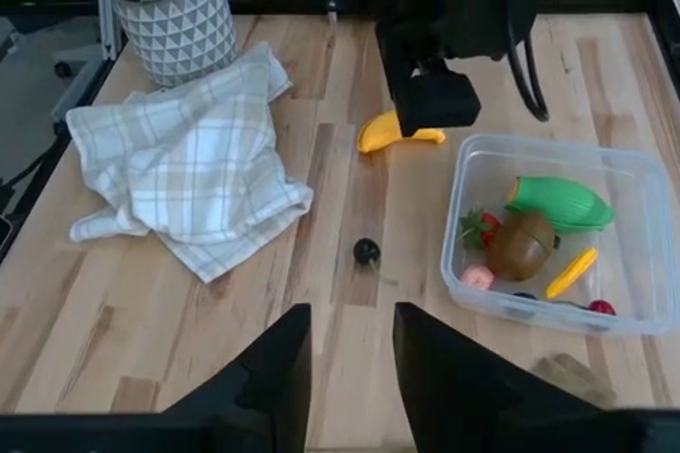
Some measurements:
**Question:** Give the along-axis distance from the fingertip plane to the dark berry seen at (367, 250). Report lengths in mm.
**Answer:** approximately 296 millimeters

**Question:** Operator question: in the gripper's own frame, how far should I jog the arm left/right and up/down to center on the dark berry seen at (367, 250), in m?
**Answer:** right by 0.038 meters, down by 0.097 meters

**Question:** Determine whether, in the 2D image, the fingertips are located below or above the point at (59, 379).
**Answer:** above

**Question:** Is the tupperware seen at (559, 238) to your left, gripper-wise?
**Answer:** nope

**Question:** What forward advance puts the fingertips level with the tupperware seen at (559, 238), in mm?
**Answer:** approximately 290 millimeters

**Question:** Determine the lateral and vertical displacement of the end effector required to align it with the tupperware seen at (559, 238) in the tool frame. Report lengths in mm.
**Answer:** right by 216 millimeters, down by 83 millimeters

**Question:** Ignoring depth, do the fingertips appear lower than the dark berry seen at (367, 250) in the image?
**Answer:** yep

